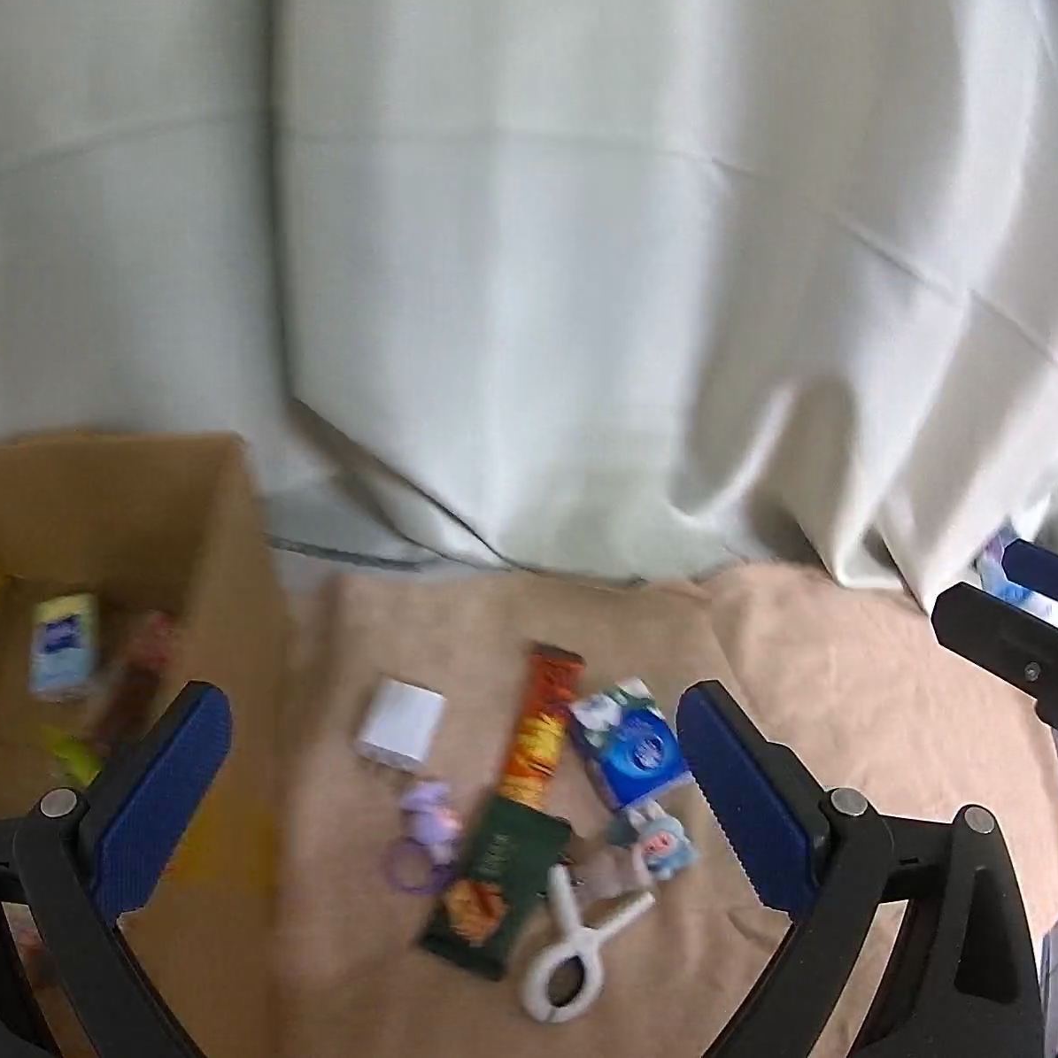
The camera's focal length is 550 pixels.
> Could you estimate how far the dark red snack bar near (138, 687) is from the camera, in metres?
0.276 m
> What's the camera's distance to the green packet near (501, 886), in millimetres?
220 mm
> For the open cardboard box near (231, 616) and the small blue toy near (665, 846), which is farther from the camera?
The small blue toy
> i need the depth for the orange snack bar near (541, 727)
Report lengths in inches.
10.9 in
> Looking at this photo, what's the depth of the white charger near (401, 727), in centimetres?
26.9 cm
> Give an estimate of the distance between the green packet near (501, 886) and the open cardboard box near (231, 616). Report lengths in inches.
7.0 in
